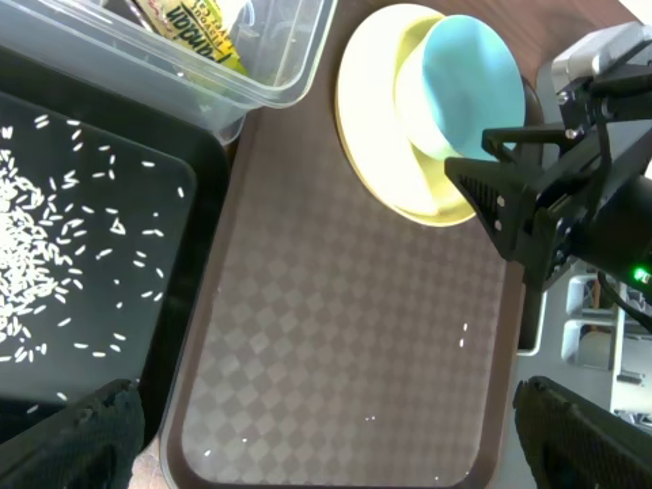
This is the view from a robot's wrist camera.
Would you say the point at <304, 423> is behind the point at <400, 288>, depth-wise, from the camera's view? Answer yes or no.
No
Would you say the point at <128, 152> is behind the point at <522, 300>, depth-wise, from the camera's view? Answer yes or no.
No
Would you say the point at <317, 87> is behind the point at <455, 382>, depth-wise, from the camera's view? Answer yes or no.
No
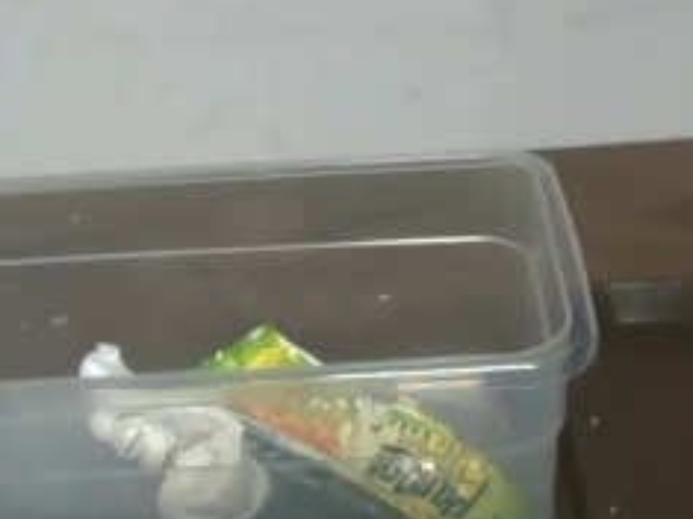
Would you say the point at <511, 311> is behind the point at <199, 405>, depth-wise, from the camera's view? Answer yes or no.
Yes
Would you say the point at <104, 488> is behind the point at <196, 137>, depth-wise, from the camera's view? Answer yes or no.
No
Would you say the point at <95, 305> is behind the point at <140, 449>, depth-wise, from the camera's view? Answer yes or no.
Yes
